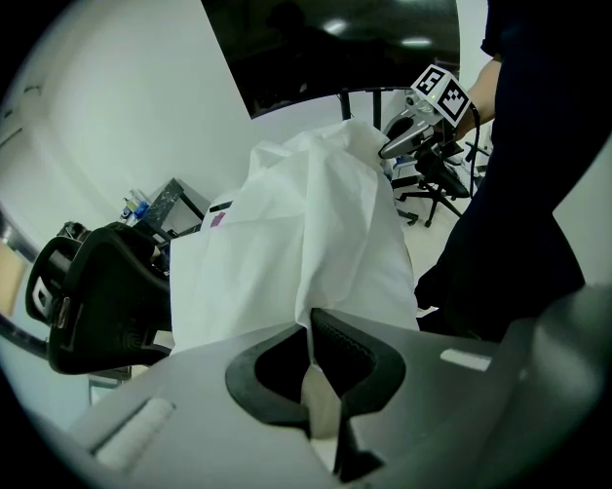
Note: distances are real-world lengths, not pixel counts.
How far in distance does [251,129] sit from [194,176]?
0.625m

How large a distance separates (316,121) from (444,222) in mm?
1392

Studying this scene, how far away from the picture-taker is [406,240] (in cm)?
105.6

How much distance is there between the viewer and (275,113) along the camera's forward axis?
766mm

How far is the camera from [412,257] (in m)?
0.975

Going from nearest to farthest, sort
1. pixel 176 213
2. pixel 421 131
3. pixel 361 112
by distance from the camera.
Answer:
pixel 421 131 → pixel 361 112 → pixel 176 213

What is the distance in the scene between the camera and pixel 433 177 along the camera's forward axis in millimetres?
800

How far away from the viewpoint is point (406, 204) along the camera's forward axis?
123.0 centimetres

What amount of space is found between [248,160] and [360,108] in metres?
0.912

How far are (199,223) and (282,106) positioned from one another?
4.483 feet

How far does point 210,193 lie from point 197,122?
60.7 cm

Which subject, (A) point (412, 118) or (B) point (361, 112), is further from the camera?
(B) point (361, 112)

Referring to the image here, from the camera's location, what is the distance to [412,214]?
1056 mm

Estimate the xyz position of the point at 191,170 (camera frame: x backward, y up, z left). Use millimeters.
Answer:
(-940, 589, 931)

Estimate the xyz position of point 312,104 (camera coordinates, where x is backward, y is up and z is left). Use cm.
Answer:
(-74.8, 93.0, -3.7)

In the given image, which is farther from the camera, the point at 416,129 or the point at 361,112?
the point at 361,112

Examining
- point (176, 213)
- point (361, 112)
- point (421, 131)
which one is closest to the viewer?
point (421, 131)

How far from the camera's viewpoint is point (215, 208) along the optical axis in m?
1.051

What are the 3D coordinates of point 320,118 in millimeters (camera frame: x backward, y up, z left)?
(-829, 882, -95)

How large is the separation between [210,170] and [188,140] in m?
0.290

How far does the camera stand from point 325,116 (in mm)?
821

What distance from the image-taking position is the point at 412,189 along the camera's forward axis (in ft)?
4.344

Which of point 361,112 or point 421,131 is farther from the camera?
point 361,112
